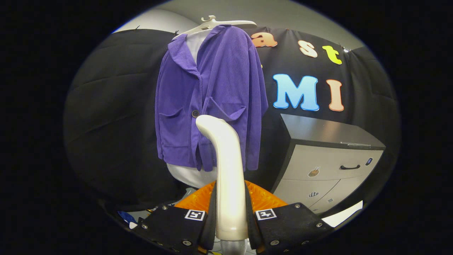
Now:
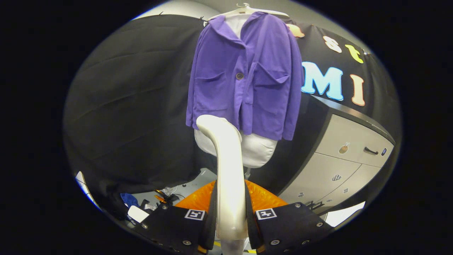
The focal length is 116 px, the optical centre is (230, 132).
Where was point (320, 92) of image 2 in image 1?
[294, 106]
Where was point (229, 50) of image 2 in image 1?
[186, 80]
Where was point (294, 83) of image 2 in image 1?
[252, 114]
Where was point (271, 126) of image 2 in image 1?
hidden
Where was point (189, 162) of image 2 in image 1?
[172, 185]
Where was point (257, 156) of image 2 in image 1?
hidden
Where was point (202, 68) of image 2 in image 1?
[163, 102]
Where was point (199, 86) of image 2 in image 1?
[163, 122]
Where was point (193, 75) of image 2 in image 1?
[156, 109]
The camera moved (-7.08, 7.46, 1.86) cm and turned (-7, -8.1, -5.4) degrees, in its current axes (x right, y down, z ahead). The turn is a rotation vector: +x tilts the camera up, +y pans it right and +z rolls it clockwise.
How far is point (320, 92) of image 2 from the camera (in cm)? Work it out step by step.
In image 1: (294, 106)
Lens distortion: too large to triangulate
Estimated depth ≈ 59.9 cm
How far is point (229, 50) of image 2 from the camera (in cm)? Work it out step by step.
In image 1: (186, 80)
Lens distortion: too large to triangulate
Estimated depth ≈ 27.2 cm
